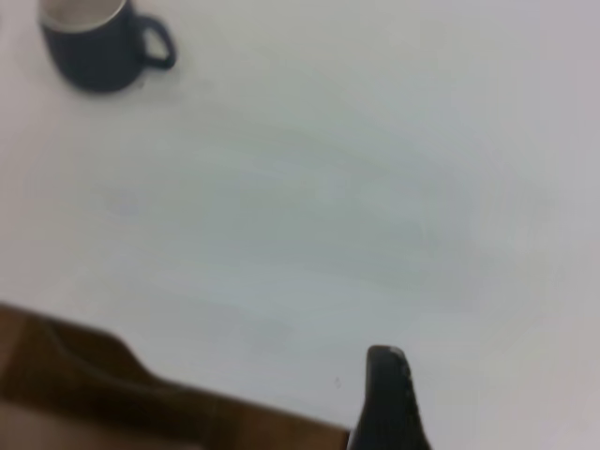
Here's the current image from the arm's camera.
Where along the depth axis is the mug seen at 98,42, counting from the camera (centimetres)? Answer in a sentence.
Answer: The distance from the camera to the mug seen at 98,42 is 51.9 centimetres.
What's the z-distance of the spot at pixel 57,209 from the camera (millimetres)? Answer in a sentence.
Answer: Along the camera's viewing axis, the spot at pixel 57,209 is 532 millimetres out.
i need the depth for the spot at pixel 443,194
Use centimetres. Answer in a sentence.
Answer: The spot at pixel 443,194 has a depth from the camera of 55.3 centimetres.
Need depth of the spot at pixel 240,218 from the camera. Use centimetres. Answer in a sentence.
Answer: The range from the camera to the spot at pixel 240,218 is 53.4 centimetres.
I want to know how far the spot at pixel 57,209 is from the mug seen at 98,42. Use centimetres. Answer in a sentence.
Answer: The Euclidean distance from the spot at pixel 57,209 to the mug seen at 98,42 measures 15.7 centimetres.
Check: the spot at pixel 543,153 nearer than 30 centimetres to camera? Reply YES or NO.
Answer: NO
